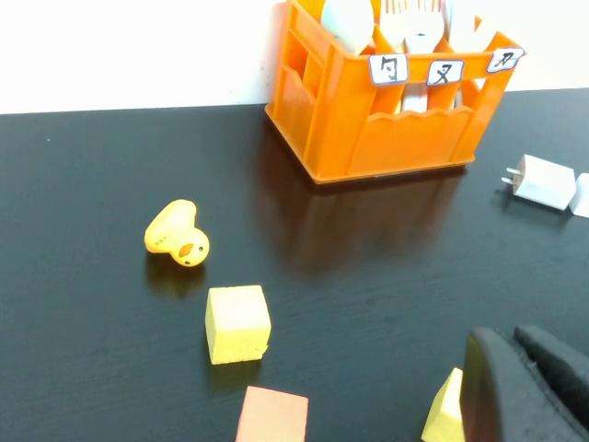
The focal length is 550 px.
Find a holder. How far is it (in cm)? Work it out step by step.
Position in the image: (406, 128)
Edge pixels: (274, 83), (488, 122)
Span in the image = √((488 - 274)² + (122 - 83)²) = 218 px
True span ≈ 22.2 cm
Depth = focal length × true span / span in the image = 550 × 22.2 / 218 = 56.0 cm
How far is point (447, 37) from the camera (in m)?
0.521
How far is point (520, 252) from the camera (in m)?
0.519
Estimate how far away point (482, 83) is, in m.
0.555
